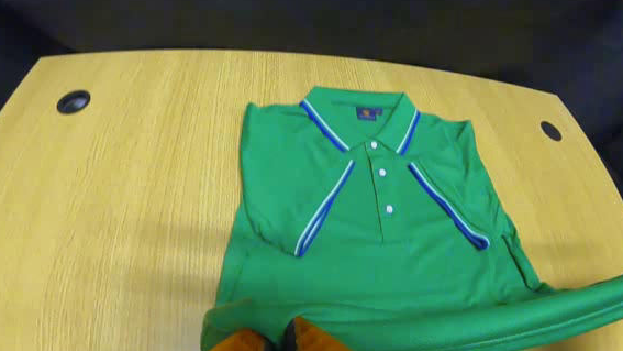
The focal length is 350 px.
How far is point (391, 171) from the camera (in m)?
0.41
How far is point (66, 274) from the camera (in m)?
0.29
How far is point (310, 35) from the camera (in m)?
0.51
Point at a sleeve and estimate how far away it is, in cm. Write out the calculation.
Location: (299, 169)
Opposite edges: (240, 153), (332, 203)
Apparent span = sqrt((332 - 240)^2 + (203 - 153)^2) = 105 px
Physical span ≈ 12.4 cm
Distance from the camera = focal length * physical span / apparent span = 350 * 12.4 / 105 = 41.3 cm
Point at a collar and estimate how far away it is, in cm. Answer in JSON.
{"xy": [337, 120], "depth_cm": 45.8}
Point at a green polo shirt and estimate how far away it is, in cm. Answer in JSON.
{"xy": [371, 241], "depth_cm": 35.2}
